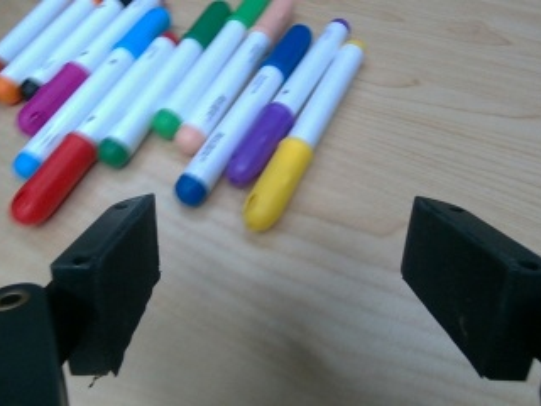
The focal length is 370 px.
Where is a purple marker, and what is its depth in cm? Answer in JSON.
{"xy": [271, 127], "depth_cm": 17.4}
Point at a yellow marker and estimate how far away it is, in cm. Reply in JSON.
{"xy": [273, 190], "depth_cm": 15.5}
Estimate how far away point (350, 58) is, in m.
0.206
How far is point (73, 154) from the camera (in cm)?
16.8
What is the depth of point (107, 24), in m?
0.225
